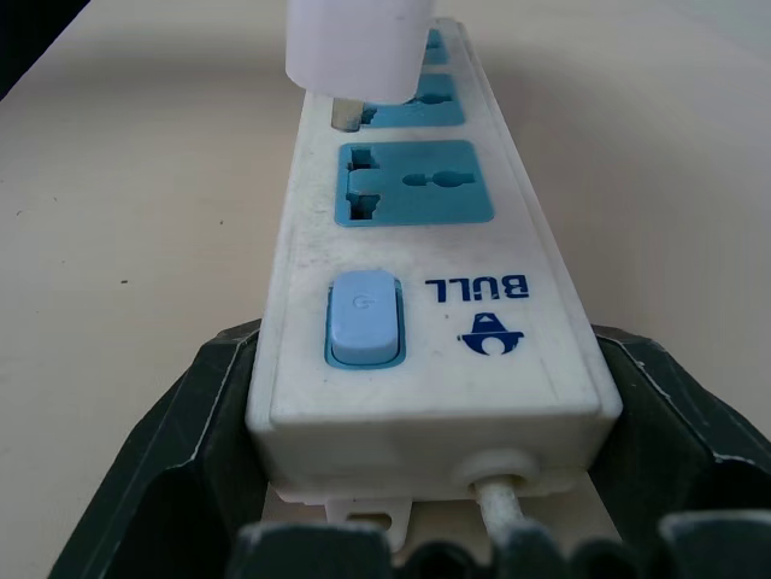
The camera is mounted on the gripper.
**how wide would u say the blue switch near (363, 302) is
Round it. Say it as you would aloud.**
One centimetre.

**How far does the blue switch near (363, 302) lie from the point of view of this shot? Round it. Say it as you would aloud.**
Seven centimetres.

